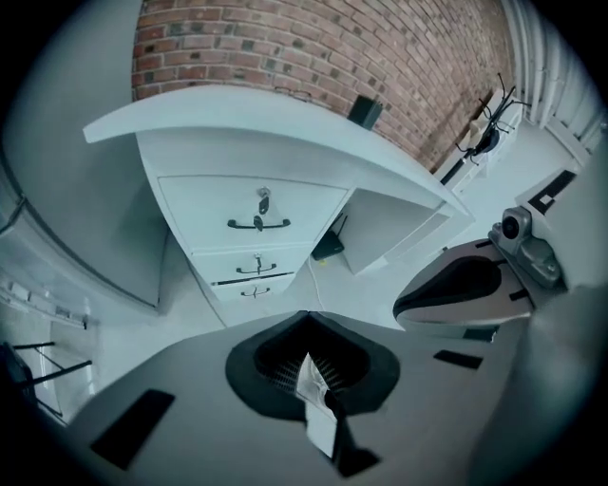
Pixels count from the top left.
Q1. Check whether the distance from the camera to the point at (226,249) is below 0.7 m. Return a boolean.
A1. true

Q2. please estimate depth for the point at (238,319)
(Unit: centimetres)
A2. around 60.3 cm

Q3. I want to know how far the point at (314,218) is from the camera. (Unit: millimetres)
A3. around 315 mm

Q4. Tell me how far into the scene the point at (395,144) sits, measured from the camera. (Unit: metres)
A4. around 0.791 m

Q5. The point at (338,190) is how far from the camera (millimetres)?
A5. around 256 mm

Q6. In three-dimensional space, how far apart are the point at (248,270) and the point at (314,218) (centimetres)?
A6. around 26.4 cm

